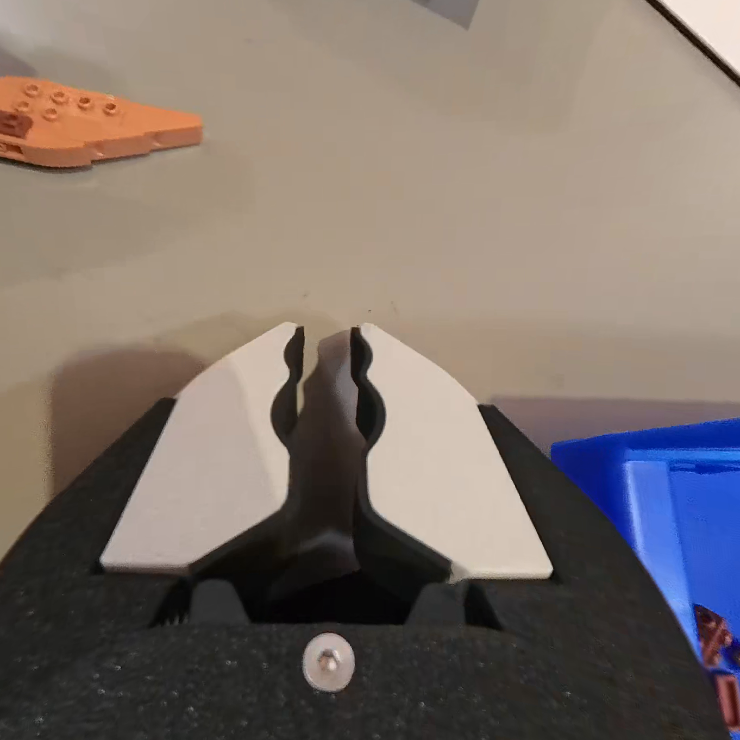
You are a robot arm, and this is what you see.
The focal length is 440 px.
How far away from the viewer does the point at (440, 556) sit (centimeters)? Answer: 7 centimeters
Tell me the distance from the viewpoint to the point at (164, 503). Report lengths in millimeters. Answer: 70 millimeters
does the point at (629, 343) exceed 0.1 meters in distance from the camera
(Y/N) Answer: Y
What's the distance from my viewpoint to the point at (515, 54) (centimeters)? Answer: 20 centimeters
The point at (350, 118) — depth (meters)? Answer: 0.17 meters
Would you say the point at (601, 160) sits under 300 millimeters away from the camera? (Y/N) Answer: Y
